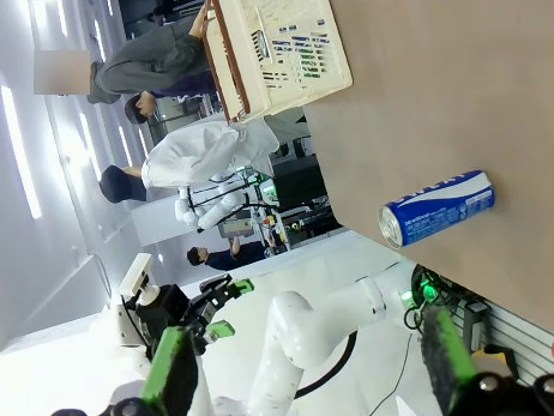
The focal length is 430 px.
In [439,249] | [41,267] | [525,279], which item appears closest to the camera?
[525,279]

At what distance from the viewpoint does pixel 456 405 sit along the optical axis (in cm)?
8.8

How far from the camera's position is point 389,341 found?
1.32m

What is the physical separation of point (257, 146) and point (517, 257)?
1.71 m

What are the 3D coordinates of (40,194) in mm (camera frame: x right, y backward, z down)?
(-2009, -3268, -111)

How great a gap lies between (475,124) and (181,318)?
1.590 ft

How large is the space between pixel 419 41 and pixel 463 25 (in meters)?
0.10

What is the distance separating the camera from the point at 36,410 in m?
1.40

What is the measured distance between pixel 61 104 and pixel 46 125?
1.788 feet

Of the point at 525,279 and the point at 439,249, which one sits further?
the point at 439,249

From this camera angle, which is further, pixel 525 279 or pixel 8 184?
pixel 8 184

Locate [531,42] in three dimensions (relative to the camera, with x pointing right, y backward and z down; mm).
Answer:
(228, -322, -152)

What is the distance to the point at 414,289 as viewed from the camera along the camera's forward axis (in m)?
0.95

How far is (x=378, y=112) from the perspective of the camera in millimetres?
700

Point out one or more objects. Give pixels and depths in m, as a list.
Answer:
- basket [279, 38]: 0.716 m
- can [437, 209]: 0.446 m

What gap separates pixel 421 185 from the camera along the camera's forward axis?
24.93 inches

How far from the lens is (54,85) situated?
1.75 meters

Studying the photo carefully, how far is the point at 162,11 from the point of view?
620.0 centimetres
